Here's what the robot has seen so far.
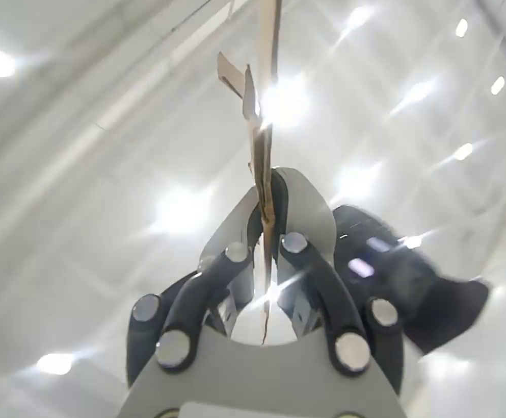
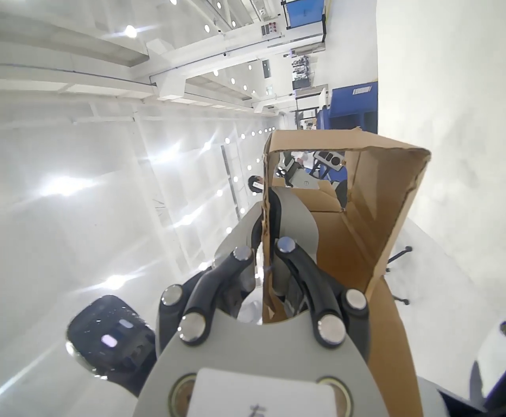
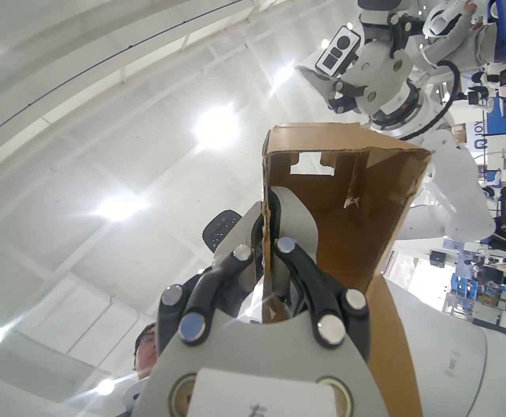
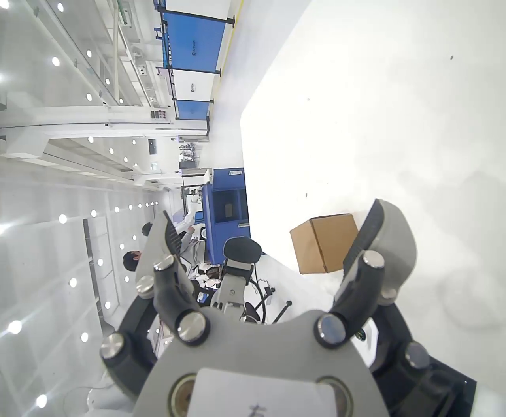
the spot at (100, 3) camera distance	11.1 feet
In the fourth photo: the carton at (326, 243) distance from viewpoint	0.9 feet
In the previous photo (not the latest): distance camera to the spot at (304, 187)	0.6 feet
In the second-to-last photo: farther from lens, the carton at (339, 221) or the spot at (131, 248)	the spot at (131, 248)
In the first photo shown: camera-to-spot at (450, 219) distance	12.1 feet
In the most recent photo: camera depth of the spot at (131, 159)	18.9 feet
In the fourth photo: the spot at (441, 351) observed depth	0.7 feet
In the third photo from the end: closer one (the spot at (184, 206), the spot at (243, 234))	the spot at (243, 234)
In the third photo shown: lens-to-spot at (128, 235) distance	10.1 feet
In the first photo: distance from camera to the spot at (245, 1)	9.8 feet
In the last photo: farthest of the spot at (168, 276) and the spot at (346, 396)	the spot at (168, 276)
